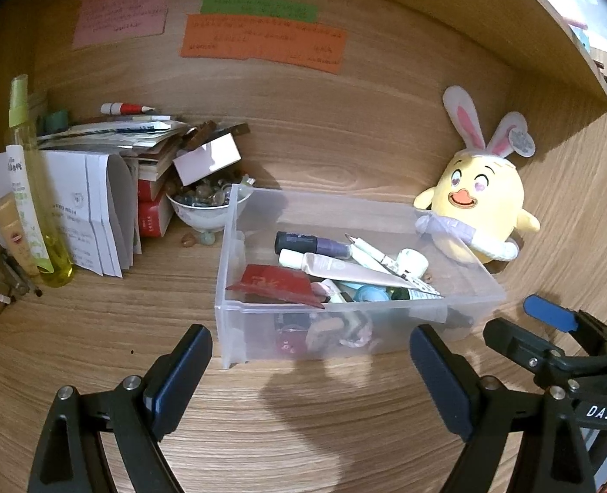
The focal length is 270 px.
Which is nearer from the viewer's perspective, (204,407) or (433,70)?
(204,407)

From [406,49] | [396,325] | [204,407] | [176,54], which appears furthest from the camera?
[406,49]

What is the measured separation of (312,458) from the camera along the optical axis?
140mm

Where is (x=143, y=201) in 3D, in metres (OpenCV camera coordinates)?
(-0.175, -0.050, 0.253)

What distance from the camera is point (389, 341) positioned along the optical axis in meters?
0.211

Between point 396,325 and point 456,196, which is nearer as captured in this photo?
point 396,325

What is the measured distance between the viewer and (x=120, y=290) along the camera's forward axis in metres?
0.221

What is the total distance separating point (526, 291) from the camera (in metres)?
0.316

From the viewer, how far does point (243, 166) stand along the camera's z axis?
0.360 metres

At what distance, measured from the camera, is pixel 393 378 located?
0.669ft

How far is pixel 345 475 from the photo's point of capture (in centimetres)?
13.1

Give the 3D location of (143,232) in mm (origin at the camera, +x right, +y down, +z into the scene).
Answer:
(-186, -17, 270)

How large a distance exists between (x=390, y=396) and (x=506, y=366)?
6.54 inches

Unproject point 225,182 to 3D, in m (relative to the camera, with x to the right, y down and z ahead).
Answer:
(-0.094, -0.078, 0.308)

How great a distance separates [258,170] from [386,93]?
0.218 meters

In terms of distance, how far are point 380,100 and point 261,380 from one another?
0.374 meters

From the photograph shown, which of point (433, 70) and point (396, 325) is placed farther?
point (433, 70)

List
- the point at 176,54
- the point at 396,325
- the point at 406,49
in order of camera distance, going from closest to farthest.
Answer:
the point at 396,325, the point at 176,54, the point at 406,49

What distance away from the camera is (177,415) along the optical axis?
0.069 meters

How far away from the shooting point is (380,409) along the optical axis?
0.178 metres

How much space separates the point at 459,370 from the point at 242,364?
0.549 ft

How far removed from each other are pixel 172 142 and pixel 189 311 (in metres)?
0.180

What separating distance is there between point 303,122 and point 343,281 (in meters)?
0.220
